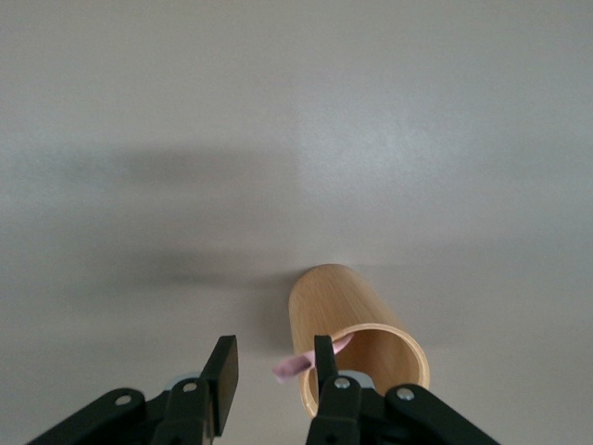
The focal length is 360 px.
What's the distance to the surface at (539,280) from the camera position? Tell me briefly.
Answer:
Looks like 35.2 centimeters.
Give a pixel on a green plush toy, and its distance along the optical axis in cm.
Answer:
I don't see the green plush toy anywhere in the frame.
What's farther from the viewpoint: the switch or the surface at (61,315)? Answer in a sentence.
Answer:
I can't find the switch in this picture.
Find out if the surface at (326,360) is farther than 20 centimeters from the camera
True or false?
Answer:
False.
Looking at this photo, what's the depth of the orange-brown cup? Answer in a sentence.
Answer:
It's 24.5 centimeters away.
